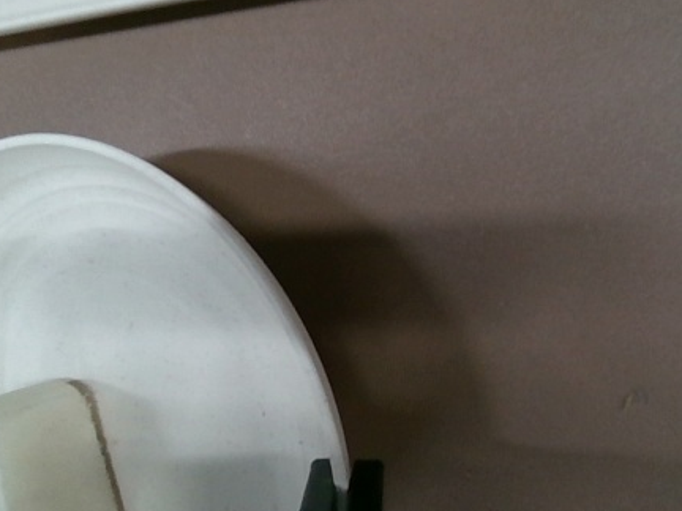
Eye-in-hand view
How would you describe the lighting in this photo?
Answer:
Dim, with soft shadows
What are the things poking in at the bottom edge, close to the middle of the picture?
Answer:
They are the dark tips of the gripper's fingers.
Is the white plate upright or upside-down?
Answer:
Upright
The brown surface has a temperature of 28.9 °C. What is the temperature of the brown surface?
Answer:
28.9 °C
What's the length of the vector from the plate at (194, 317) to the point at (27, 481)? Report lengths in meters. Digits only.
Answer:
0.069
